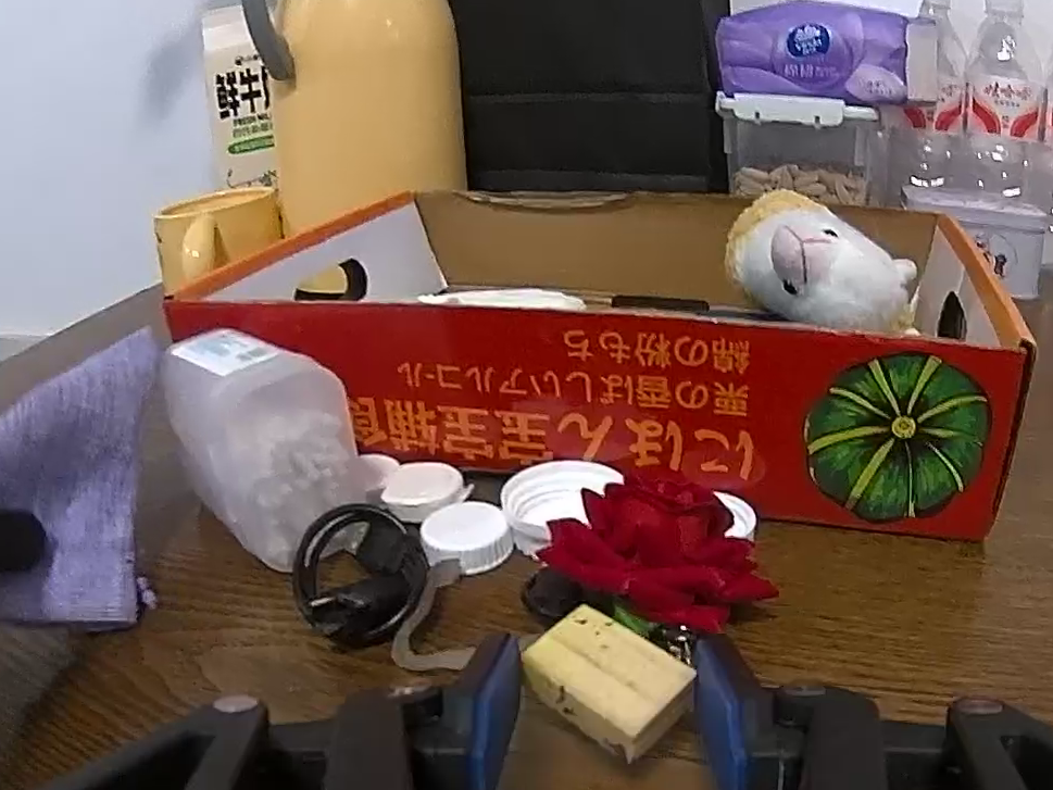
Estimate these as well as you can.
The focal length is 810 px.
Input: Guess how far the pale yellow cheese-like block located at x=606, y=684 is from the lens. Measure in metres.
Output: 0.145 metres
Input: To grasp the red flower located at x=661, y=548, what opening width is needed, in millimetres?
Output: 55 millimetres
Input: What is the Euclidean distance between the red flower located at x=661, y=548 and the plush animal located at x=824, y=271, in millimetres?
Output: 154 millimetres
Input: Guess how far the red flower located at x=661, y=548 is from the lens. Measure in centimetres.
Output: 20.3 centimetres
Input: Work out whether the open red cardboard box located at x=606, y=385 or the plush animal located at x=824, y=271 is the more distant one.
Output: the plush animal
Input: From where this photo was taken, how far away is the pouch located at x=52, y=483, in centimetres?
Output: 20.8 centimetres
